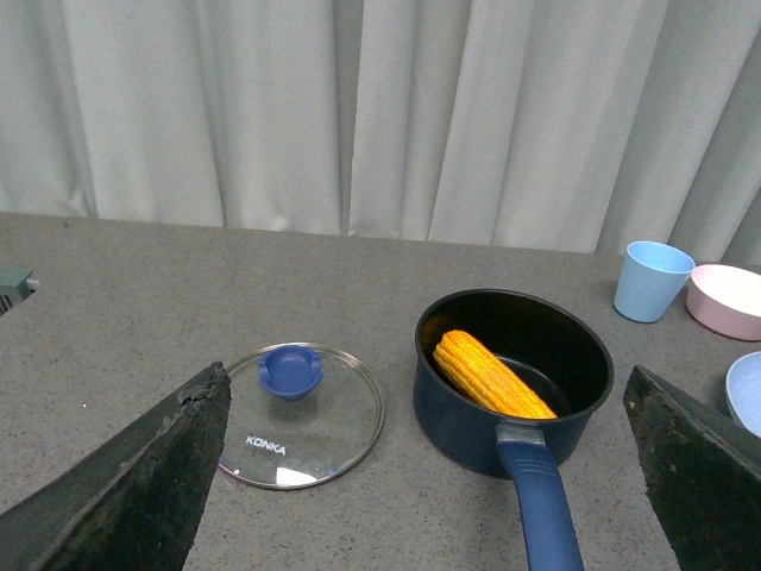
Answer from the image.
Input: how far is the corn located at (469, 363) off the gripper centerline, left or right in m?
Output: Right 0.071 m
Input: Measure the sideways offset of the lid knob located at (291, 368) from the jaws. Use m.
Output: Left 0.088 m
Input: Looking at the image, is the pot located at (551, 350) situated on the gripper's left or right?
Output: Right
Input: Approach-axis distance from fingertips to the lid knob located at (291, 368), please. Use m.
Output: About 0.254 m
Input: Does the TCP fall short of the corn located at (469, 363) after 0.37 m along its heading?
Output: No
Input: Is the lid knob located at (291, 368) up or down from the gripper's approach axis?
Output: Down
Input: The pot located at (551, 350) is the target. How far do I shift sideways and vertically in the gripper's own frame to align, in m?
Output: Right 0.161 m, down 0.218 m
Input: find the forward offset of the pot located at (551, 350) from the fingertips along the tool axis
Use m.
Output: About 0.300 m
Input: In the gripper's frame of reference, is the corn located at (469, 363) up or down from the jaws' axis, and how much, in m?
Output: Down 0.204 m
